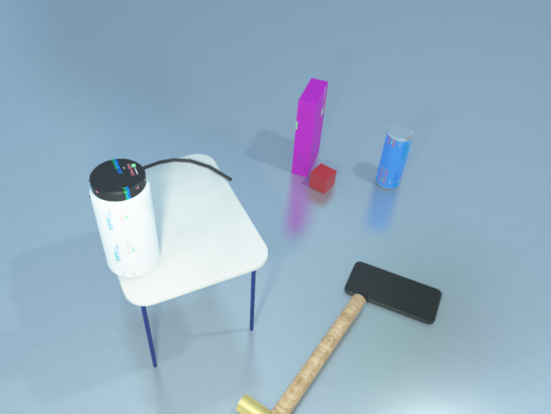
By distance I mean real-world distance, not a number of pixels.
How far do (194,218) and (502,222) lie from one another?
0.658 m

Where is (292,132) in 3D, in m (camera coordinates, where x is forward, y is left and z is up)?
(1.277, -0.040, 0.176)

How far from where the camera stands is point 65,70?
1423 millimetres

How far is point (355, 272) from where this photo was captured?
96.8 centimetres

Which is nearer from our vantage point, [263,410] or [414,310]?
[263,410]

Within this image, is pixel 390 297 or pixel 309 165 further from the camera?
pixel 309 165

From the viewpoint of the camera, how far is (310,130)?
1077 millimetres

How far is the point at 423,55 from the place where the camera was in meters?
1.587

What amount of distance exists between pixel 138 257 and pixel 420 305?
1.647 ft

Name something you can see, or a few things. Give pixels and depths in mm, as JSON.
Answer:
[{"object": "jar", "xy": [125, 217], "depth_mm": 622}, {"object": "block", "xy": [322, 178], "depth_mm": 1104}, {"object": "can", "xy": [394, 156], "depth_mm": 1084}, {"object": "box", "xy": [308, 126], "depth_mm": 1073}]

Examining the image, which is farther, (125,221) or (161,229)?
(161,229)

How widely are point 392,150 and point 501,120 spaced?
454 millimetres

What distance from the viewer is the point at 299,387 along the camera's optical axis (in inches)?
30.96

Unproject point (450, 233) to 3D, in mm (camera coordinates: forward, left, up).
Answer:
(1063, -346, -53)

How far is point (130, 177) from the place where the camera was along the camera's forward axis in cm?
61.8

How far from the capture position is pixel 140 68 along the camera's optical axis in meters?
1.450

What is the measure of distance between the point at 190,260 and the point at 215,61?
90.6 cm

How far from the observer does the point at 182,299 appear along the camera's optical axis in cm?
91.8
